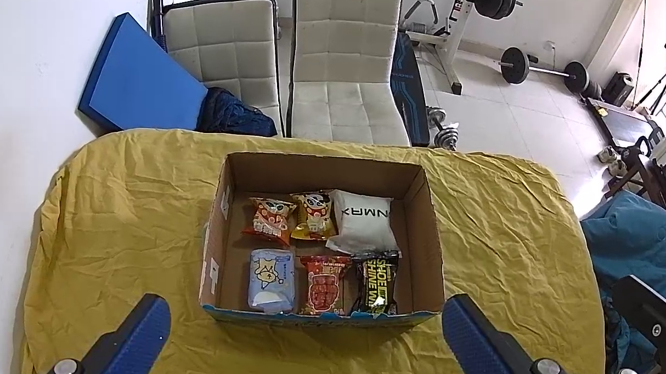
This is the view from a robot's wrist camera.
[request] If y coordinates were measured upward from the bottom edge of the photo, which of the red pack at (325, 285) or the white pouch at (365, 224) would have the larger y?
[reply] the white pouch
[request] If the gripper ignored the item closer to the image's bottom edge, which of the red pack at (325, 285) or the white pouch at (365, 224) would it pick?
[reply] the white pouch
